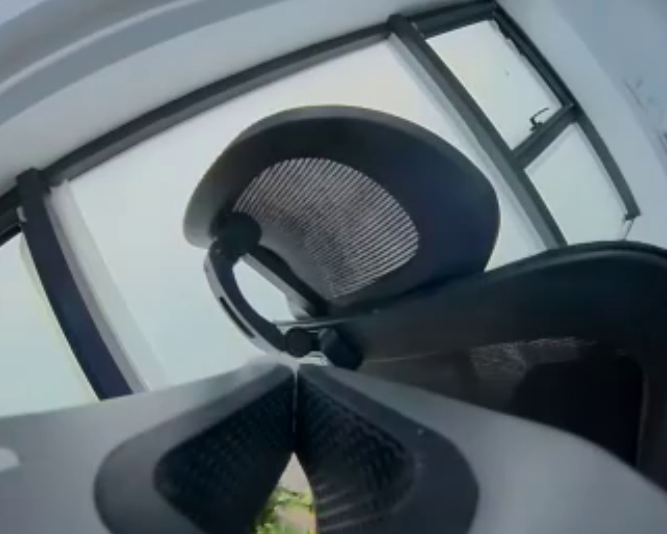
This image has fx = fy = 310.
Prompt: Where along the depth axis is the spot at (138,231), counting from the camera?
Response: Approx. 88.9 centimeters.

Prompt: What's the spatial distance between the spot at (138,231) and the spot at (350,294)?
Response: Approx. 91.1 centimeters.

Prompt: From the camera, how far is the spot at (204,348)?
Response: Approx. 92.3 centimeters.

Prompt: Checking: how far is the spot at (123,113) from my camera right now?
Response: Approx. 79.7 centimeters.

Prompt: Next, the distance between the spot at (564,163) and the spot at (204,348).
Response: Approx. 187.5 centimeters.

